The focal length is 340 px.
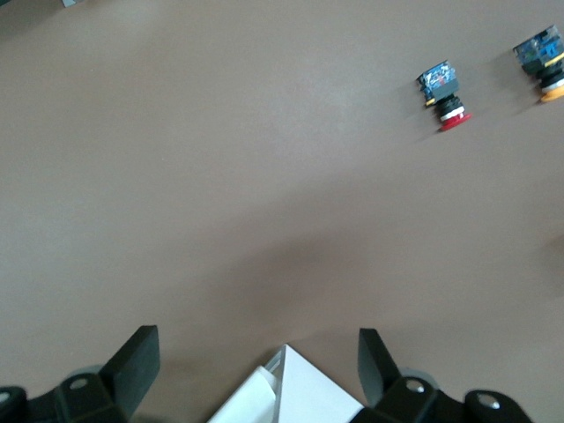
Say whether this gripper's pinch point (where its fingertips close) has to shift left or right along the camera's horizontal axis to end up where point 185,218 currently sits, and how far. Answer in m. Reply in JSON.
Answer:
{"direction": "left", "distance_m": 0.134}

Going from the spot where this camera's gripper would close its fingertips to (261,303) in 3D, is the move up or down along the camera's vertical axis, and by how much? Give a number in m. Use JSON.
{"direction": "down", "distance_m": 0.078}

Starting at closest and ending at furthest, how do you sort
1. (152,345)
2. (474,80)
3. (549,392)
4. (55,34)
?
(152,345) < (474,80) < (55,34) < (549,392)

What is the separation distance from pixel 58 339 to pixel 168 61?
47.5cm

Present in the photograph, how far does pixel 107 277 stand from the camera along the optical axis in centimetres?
52.8

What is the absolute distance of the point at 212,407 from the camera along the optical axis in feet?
1.816

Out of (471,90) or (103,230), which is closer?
(471,90)

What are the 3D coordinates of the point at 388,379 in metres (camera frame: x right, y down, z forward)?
(0.035, 0.056, 0.113)

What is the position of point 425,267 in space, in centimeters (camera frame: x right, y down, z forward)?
(20.2, 7.8, 48.8)

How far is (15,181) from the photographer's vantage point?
20.13 inches

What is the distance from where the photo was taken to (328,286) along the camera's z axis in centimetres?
50.4

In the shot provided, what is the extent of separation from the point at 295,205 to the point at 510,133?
30.2 cm

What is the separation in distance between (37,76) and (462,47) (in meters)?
0.583

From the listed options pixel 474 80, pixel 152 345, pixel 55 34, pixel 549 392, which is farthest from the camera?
pixel 549 392

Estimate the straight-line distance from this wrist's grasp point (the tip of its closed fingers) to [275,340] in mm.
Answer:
386

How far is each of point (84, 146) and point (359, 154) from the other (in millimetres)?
397

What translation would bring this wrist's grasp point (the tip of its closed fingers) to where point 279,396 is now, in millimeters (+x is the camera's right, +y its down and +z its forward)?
(5, 160, 242)

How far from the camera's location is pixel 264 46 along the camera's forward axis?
45.2cm

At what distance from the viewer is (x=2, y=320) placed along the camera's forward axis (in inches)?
21.84

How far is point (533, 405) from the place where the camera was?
1.680 ft

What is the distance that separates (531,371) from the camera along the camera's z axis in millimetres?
503

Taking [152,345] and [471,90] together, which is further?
[471,90]

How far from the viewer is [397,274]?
49.3cm

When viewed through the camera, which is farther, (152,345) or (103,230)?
(103,230)

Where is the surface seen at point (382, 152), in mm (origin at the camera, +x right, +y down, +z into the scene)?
(133, -83, 465)

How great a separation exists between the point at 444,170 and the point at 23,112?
0.606 m

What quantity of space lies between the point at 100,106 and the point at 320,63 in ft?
1.034
